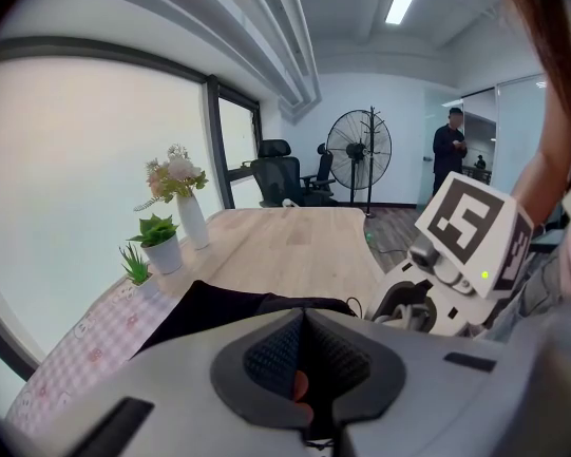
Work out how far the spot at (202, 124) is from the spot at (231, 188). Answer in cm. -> I'd say 63.8 centimetres.
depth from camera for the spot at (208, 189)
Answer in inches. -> The spot at (208, 189) sits about 50.4 inches away.
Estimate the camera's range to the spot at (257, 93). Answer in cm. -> Depth: 153.0 centimetres.
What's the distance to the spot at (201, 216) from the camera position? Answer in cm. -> It's 50.8 centimetres away.
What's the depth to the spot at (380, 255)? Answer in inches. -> Estimated at 58.2 inches.
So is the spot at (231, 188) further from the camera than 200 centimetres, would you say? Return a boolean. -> false
